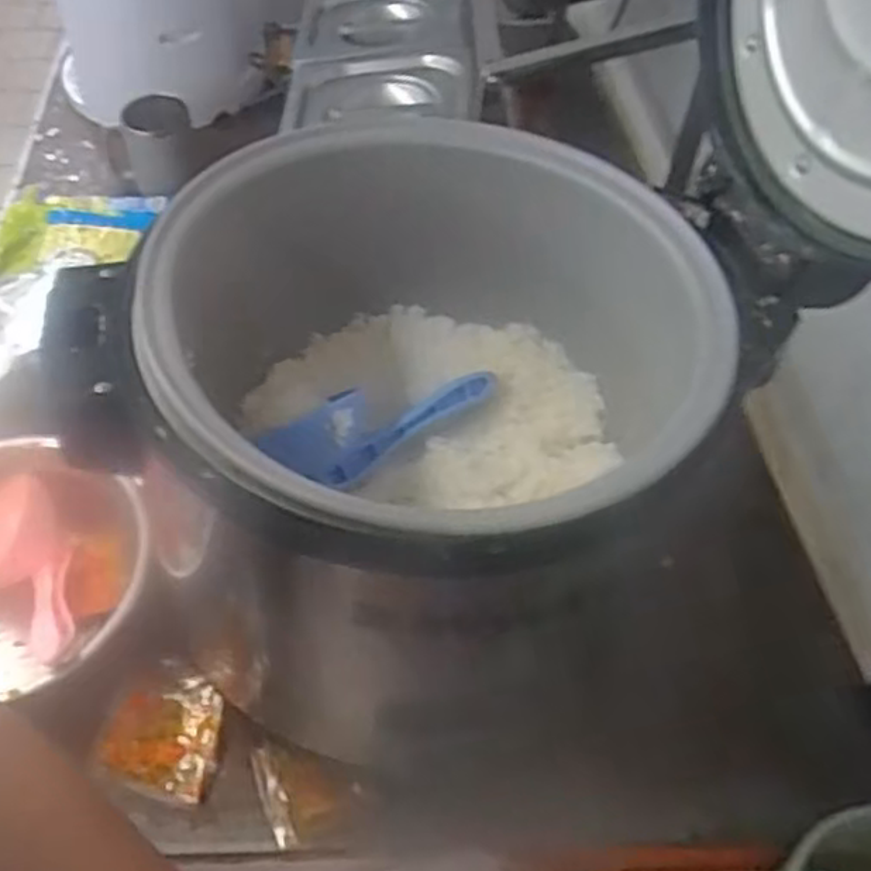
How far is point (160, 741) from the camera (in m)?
0.656
